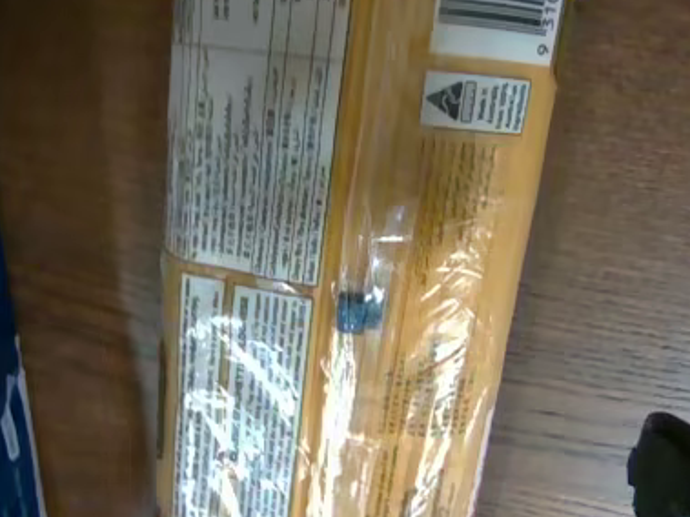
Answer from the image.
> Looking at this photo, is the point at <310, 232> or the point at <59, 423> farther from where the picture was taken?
It's the point at <59, 423>.
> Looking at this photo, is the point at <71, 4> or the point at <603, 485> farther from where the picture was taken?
It's the point at <603, 485>.
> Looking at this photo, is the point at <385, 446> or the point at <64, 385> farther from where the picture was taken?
It's the point at <64, 385>.
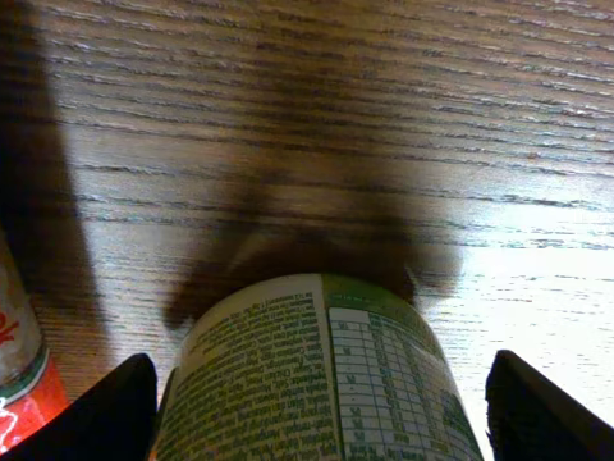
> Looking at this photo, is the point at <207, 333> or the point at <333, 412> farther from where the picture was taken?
It's the point at <207, 333>.
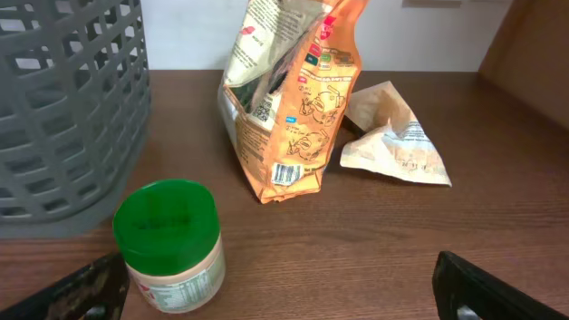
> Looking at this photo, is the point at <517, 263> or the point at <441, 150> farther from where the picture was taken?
It's the point at <441, 150>.
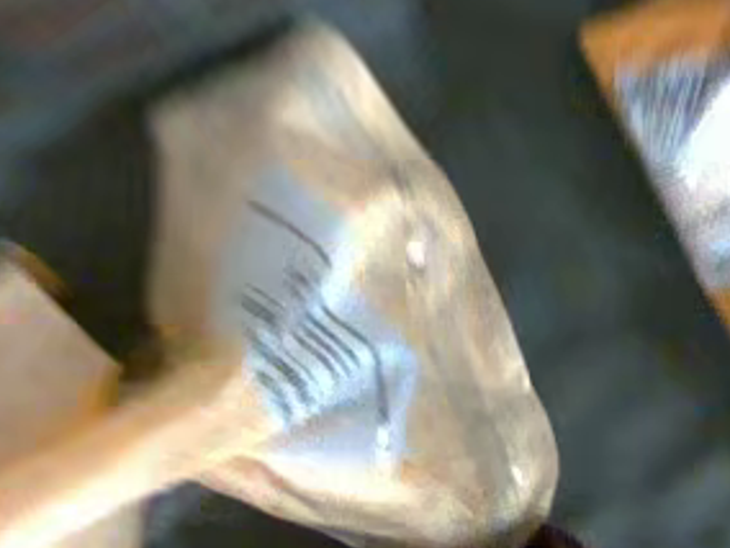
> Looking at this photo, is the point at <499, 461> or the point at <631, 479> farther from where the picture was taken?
It's the point at <631, 479>.
